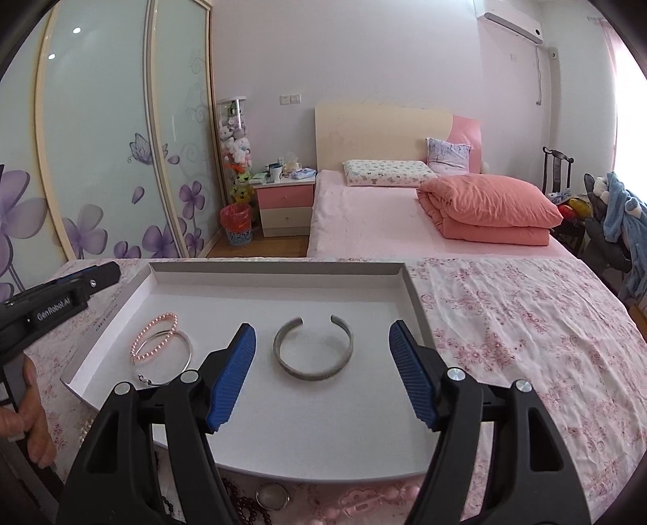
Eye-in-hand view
Work out how far point [489, 183] is from the camera's viewpoint.
A: 51.8 centimetres
B: 94.7 centimetres
=> B
Give the depth of point [412, 179] relative to the camera.
A: 156.4 centimetres
B: 224.1 centimetres
=> A
Not the pixel distance, the real one: how far is point [333, 321] from point [221, 227]?
A: 526.6 centimetres
B: 137.3 centimetres
C: 214.9 centimetres
D: 336.4 centimetres
=> C
Which object lies further away from the lens, point [303, 441] or point [295, 270]?
A: point [295, 270]
B: point [303, 441]
=> A
How far into the scene is point [333, 321], counting from the camera?
A: 5.1 centimetres
B: 8.5 centimetres
C: 14.1 centimetres
D: 23.5 centimetres
=> D
I wonder if point [221, 462] is further away from the camera than point [221, 227].
A: No
B: Yes
=> A
